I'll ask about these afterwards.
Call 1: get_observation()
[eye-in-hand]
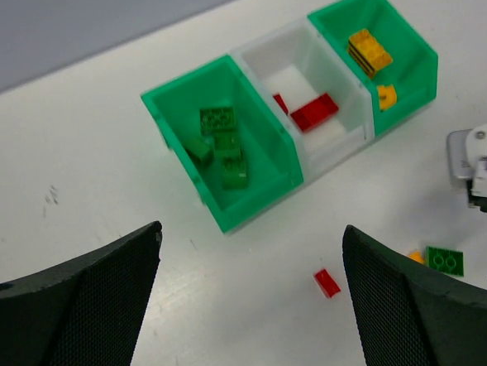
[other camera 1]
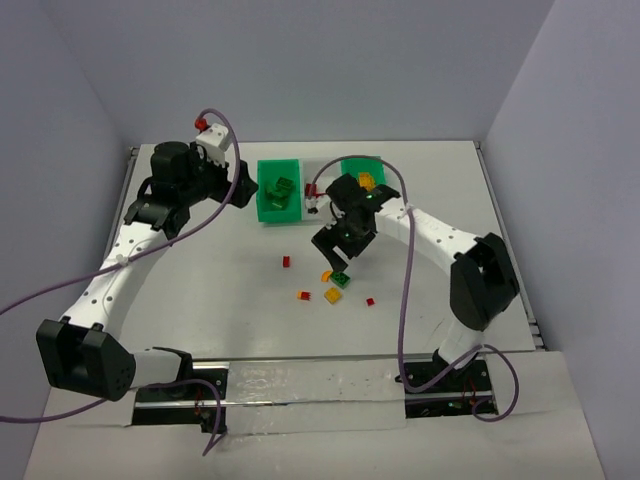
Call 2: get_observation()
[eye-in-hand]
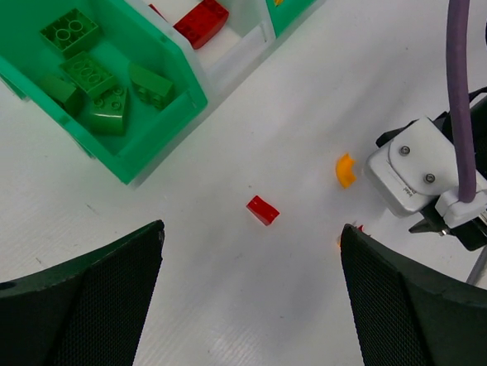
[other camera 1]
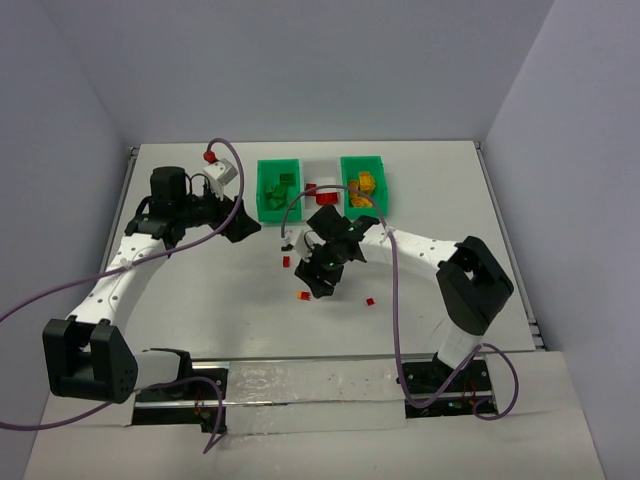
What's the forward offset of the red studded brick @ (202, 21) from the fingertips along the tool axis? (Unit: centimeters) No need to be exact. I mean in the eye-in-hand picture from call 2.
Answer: about 30 centimetres
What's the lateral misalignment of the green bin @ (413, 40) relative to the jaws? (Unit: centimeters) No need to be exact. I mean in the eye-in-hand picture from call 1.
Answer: right by 21 centimetres
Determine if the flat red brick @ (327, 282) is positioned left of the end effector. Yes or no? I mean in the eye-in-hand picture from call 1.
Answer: no
